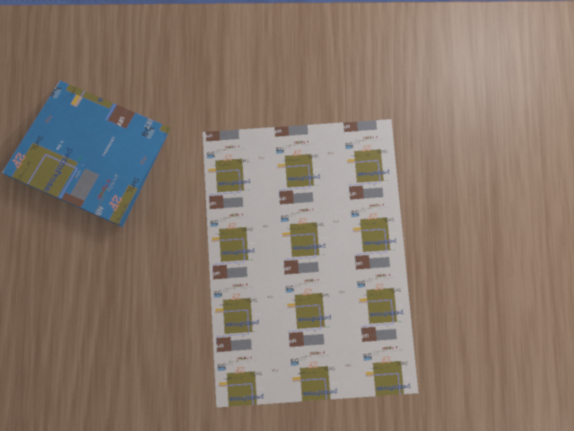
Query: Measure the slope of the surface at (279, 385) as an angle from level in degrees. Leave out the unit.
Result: 0
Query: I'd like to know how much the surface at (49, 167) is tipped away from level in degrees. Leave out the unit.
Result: 10
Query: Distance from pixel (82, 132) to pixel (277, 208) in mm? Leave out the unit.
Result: 231
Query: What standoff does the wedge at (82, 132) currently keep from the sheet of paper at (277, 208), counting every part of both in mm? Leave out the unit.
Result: 36
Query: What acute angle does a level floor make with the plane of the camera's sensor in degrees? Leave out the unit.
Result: 11
